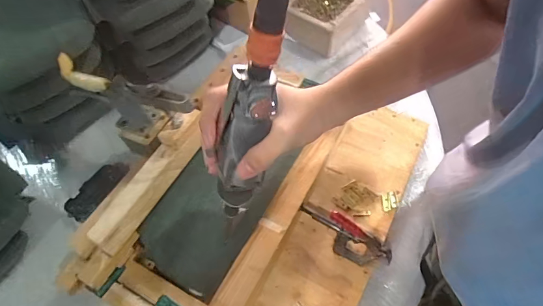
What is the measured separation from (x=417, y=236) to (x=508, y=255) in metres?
0.286

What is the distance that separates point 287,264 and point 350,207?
141 millimetres

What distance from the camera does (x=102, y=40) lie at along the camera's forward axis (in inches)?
26.06

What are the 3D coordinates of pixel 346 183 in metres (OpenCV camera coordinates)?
(0.131, 0.054, 0.634)

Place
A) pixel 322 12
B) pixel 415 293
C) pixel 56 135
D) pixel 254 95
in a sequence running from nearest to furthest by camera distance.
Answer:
pixel 254 95 → pixel 415 293 → pixel 56 135 → pixel 322 12

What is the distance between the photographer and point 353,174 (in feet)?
2.110

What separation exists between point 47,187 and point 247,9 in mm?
555

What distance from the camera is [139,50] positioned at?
0.709 m

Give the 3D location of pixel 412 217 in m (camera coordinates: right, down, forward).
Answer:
(0.232, 0.106, 0.597)

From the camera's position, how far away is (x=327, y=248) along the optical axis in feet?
1.915

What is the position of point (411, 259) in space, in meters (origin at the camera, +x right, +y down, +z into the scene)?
(0.220, 0.168, 0.572)

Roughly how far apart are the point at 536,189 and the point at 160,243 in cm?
47.3

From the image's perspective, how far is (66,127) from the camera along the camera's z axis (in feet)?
2.366

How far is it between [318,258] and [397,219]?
0.483 ft

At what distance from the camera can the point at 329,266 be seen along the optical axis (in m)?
0.565

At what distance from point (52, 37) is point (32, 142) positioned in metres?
0.254

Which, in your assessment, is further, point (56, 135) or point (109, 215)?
point (56, 135)

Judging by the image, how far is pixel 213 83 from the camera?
605 mm

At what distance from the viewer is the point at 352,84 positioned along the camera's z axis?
1.248 ft

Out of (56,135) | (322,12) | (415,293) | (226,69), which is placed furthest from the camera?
(322,12)

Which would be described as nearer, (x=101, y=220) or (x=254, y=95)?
(x=254, y=95)

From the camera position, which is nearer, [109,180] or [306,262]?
[306,262]

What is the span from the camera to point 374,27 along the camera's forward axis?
842mm
